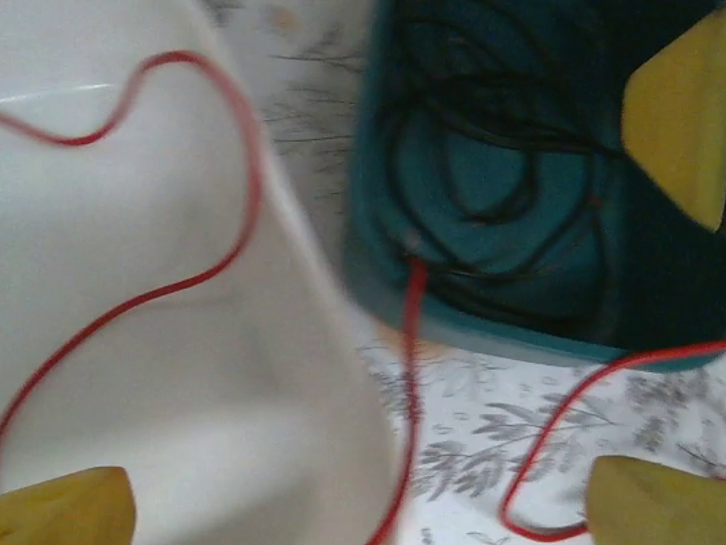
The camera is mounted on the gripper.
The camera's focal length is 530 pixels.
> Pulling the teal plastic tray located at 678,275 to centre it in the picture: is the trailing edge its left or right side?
right
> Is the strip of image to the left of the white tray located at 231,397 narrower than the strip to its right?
yes
